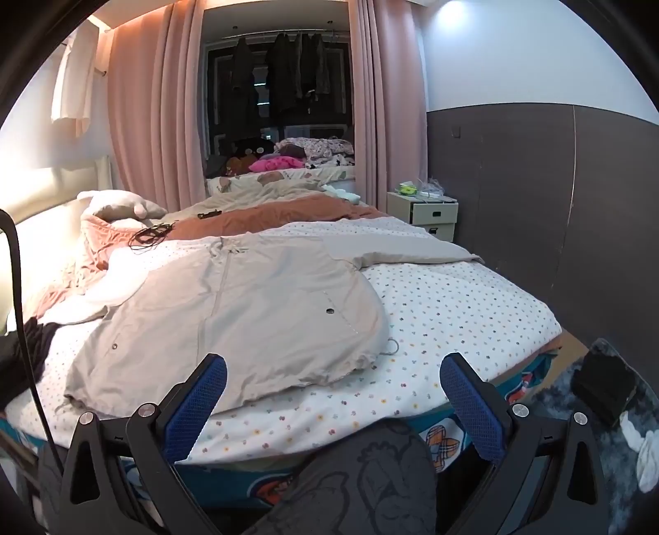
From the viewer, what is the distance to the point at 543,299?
1.082 m

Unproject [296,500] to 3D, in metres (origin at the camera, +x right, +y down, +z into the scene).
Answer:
(-0.036, 0.227, 0.193)

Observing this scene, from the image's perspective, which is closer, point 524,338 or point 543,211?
point 524,338

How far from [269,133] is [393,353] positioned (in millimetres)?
2754

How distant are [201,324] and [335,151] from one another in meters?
1.976

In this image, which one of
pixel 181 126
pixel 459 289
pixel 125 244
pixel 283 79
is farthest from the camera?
pixel 283 79

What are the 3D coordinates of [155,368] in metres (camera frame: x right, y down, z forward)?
(-0.305, 0.146, 0.347)

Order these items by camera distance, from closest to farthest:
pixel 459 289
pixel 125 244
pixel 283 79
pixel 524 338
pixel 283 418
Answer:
pixel 283 418
pixel 524 338
pixel 459 289
pixel 125 244
pixel 283 79

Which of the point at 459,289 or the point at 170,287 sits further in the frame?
the point at 170,287

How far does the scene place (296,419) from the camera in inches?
11.05

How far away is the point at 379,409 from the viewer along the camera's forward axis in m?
0.287

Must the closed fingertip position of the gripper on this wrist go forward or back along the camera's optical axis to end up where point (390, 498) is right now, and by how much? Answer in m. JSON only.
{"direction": "forward", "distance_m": 0.049}

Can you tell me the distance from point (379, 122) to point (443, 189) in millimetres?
743

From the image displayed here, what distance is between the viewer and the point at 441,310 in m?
0.478

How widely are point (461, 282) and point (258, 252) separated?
2.047 ft

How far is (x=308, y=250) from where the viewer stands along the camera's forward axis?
79.2 centimetres

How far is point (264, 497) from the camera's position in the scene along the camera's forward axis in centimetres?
33.9

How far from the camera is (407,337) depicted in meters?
0.408

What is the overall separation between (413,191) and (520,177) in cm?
81.8

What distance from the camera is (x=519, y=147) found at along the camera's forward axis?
3.348 feet

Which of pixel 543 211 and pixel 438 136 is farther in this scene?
pixel 438 136

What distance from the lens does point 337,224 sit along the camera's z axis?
3.287 ft

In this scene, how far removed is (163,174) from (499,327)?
6.814ft

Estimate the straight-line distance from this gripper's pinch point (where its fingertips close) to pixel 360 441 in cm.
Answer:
20.1

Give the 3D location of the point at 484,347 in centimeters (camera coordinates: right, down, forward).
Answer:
(27.2, 11.2, 38.2)

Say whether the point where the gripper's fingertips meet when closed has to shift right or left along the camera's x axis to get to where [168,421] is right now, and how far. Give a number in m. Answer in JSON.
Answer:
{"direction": "left", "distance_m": 0.053}

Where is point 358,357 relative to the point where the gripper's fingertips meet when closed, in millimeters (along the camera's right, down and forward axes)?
(36, 62, 203)
